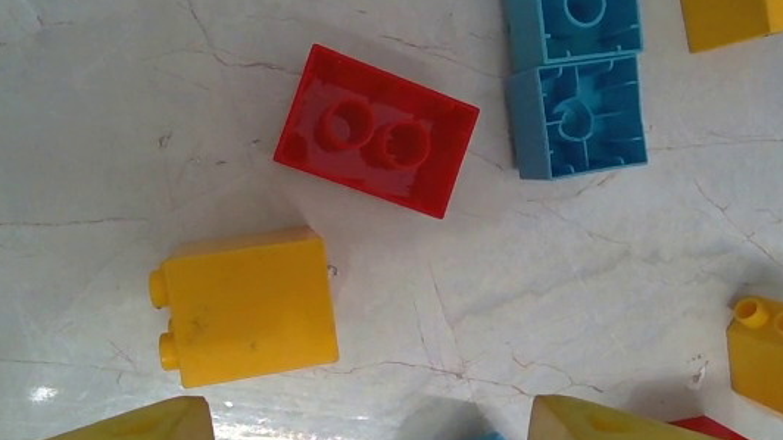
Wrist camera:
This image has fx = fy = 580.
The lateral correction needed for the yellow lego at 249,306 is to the left.
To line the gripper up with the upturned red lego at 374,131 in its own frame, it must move 0.022 meters up.
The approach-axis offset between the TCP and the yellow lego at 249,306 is 0.047 meters.
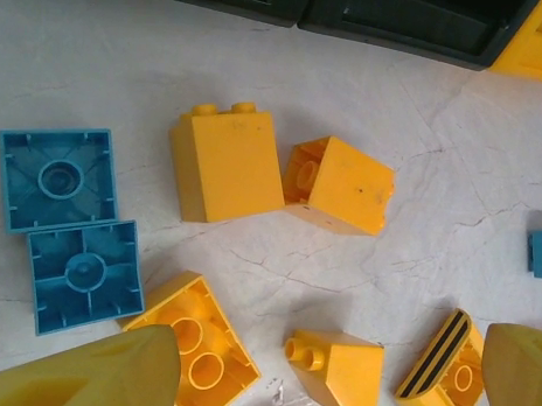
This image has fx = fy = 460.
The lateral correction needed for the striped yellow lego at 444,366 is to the right.
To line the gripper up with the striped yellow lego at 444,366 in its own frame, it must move 0.117 meters down.
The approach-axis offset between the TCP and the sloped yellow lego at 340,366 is 0.066 meters.
